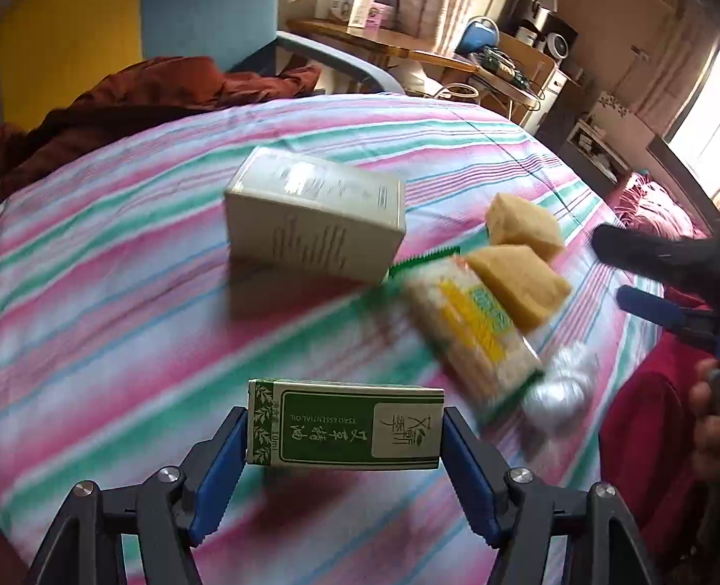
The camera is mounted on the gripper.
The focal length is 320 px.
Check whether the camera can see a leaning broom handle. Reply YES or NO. NO
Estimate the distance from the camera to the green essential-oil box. 9.4 cm
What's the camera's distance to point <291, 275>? 18.4 cm
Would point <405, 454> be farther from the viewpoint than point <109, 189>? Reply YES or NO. NO
